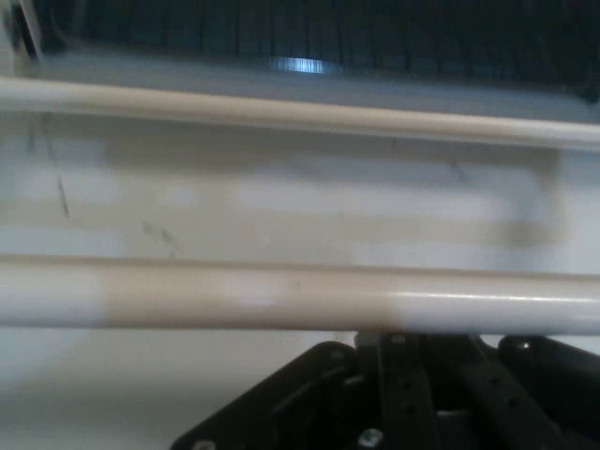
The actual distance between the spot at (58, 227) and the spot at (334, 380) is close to 25.9 centimeters.
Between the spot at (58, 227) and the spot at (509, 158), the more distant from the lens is the spot at (509, 158).
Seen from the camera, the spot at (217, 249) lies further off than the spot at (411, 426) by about 24.2 centimeters.
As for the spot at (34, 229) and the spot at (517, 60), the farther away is the spot at (517, 60).
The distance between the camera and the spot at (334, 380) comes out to 12.3 centimeters.
